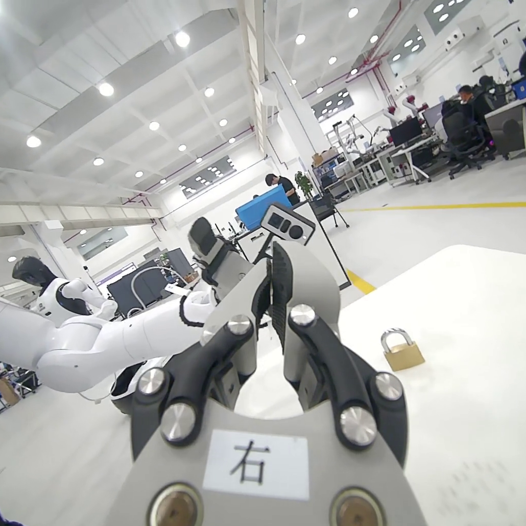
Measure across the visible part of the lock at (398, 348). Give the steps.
Physical span ~ 4.3 cm
Edges: (384, 356), (414, 341)
Apparent span = sqrt((414 - 384)**2 + (356 - 341)**2) = 34 px
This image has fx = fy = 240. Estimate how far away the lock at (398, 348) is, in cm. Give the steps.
Depth = focal length * physical span / apparent span = 240 * 4.3 / 34 = 30.4 cm
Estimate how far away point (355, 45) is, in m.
5.15
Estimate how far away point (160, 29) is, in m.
2.71
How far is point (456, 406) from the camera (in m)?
0.24
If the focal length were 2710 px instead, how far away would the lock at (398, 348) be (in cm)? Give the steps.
Depth = focal length * physical span / apparent span = 2710 * 4.3 / 34 = 342.7 cm
